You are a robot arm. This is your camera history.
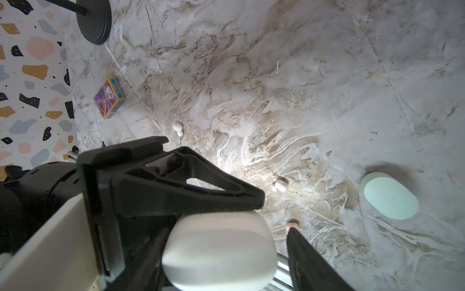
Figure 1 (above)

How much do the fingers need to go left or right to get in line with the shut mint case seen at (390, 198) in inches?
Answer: 8.1 in to the right
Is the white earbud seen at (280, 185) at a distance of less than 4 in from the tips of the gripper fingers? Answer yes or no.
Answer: no
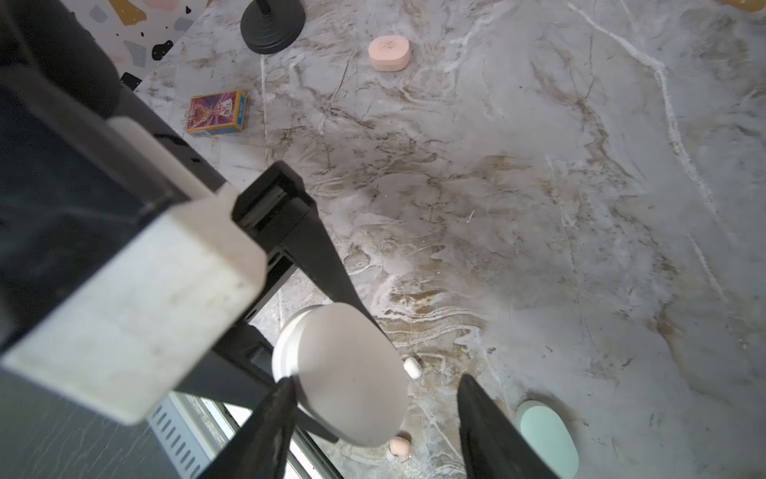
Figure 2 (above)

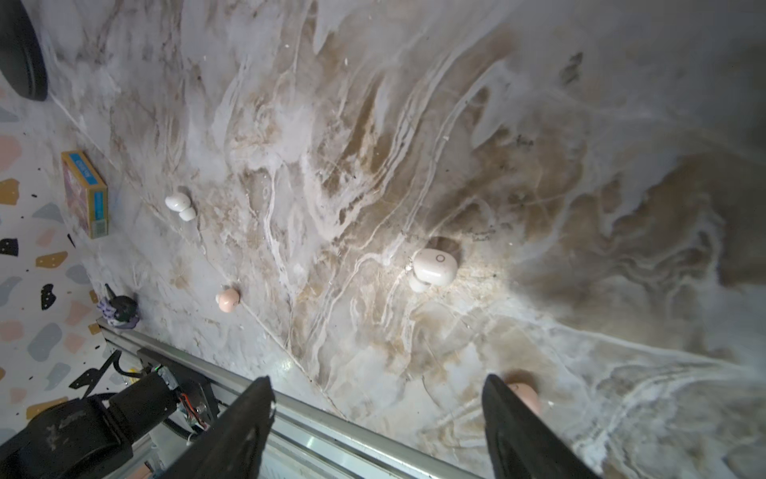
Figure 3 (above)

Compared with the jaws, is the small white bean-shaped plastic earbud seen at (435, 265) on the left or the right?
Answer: right
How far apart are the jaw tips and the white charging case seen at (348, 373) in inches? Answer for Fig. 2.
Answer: approx. 0.7 in
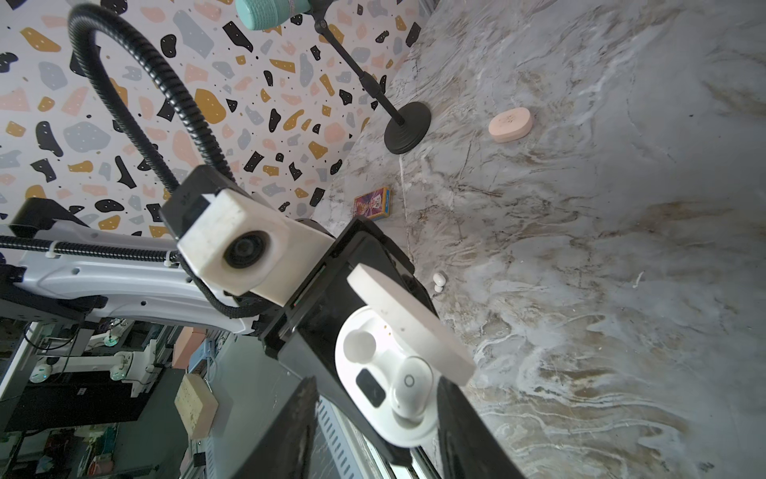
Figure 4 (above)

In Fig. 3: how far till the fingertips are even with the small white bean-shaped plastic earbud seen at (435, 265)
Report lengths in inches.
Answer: approx. 1.8 in
